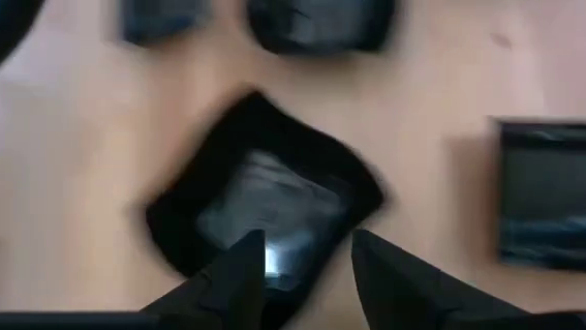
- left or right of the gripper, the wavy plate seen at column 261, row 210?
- It's left for the wavy plate seen at column 261, row 210.
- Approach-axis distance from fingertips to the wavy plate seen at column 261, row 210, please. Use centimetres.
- Approximately 5.9 centimetres.
